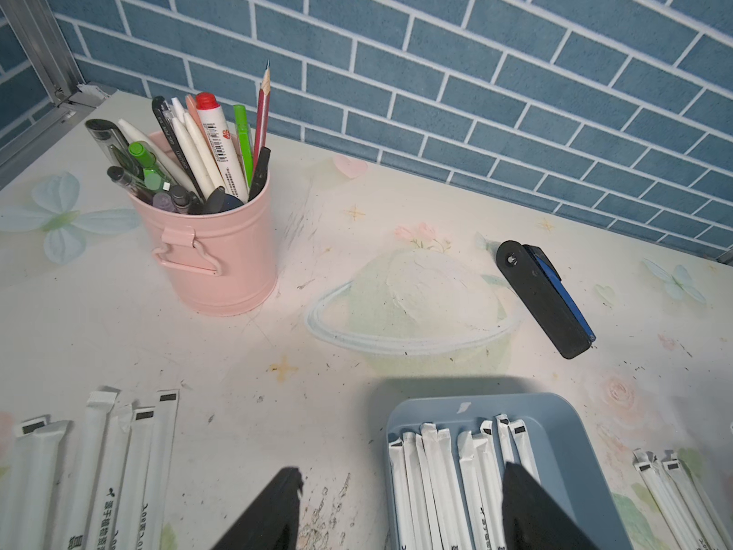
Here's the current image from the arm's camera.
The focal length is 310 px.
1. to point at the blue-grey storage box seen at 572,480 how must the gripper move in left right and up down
159 mm to the right, 181 mm down
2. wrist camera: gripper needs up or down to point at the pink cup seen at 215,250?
up
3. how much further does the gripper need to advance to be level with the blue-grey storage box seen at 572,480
117 mm
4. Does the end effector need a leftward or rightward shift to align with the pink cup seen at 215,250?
left
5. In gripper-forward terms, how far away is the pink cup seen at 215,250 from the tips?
152 mm
